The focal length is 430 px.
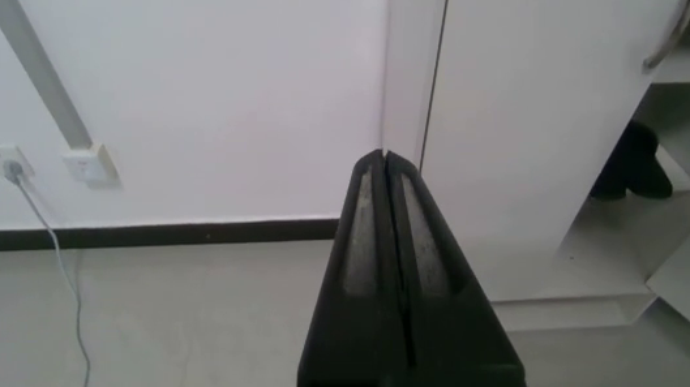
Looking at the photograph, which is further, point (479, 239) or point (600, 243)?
point (600, 243)

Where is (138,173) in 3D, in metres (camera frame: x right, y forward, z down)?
(-0.360, 0.740, -0.035)

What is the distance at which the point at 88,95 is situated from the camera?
629 millimetres

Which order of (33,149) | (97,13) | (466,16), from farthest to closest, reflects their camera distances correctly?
1. (33,149)
2. (97,13)
3. (466,16)

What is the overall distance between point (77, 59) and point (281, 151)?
1.052 feet

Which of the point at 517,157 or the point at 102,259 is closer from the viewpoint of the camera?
the point at 517,157

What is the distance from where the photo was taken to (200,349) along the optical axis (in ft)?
2.421

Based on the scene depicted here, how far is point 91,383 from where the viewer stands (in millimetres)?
703

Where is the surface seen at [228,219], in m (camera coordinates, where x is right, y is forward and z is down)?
(-0.226, 0.829, 0.050)

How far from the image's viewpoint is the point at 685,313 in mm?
644

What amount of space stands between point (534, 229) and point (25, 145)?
2.574 ft

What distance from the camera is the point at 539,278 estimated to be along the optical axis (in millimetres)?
624

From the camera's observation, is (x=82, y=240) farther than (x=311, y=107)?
Yes

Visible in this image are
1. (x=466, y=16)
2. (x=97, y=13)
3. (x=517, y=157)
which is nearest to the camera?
(x=466, y=16)

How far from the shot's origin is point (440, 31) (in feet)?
1.092

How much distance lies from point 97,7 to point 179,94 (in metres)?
0.150

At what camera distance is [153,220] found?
2.690ft

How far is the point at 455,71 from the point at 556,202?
24.0 cm

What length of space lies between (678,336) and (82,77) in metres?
1.091

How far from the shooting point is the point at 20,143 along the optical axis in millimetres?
683

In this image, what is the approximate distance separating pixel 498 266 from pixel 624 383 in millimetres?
363

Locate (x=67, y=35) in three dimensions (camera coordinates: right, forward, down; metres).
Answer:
(-0.377, 0.567, -0.214)

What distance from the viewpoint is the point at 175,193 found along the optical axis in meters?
0.777
